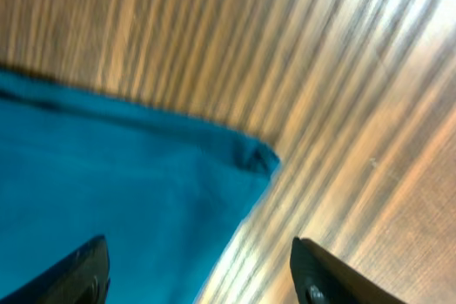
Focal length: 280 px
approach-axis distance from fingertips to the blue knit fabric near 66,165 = 3.7 centimeters
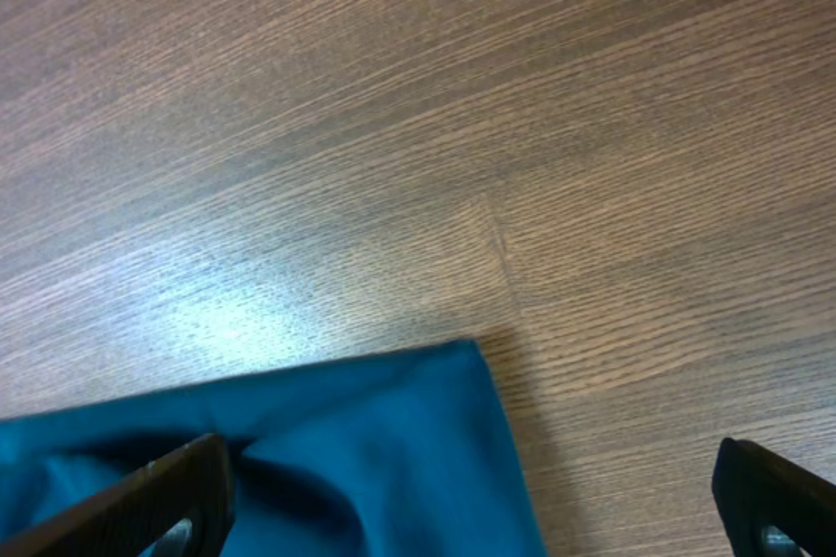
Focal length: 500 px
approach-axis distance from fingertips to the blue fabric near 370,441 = 10.6 centimeters
